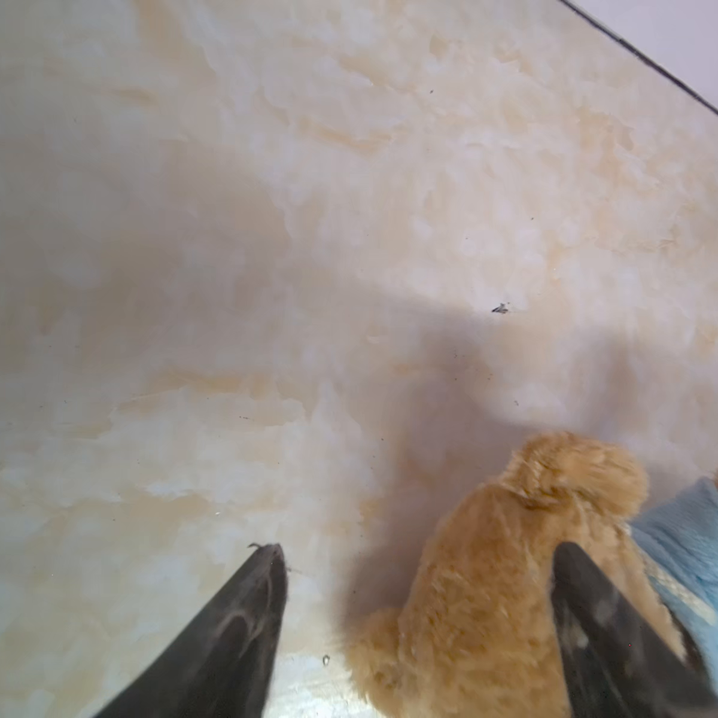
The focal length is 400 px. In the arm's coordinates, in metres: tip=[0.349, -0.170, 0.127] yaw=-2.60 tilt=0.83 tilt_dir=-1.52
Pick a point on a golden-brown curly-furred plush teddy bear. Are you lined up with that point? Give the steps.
Golden-brown curly-furred plush teddy bear: at (457, 654)
Going straight down, the gripper lands at: (302, 510)
Gap right in the image ≈ 0.041 m
Gap up in the image ≈ -0.040 m
Image right, in the arm's axes = (cos(yaw), sin(yaw)) = (cos(-2.60), sin(-2.60)) = (-0.857, -0.516)
Image up, in the arm's axes = (-sin(yaw), cos(yaw)) = (0.516, -0.857)
Move = gap right · image right + gap up · image up = 0.041 · (-0.857, -0.516) + (-0.040) · (0.516, -0.857) = (-0.056, 0.013) m
Target = tip + move = (0.349, -0.170) + (-0.056, 0.013) = (0.293, -0.157) m
Length of the move = √((-0.056)² + 0.013²) = 0.057 m
Lined up (within 0.02 m)? 0.057 ≥ 0.02, so no
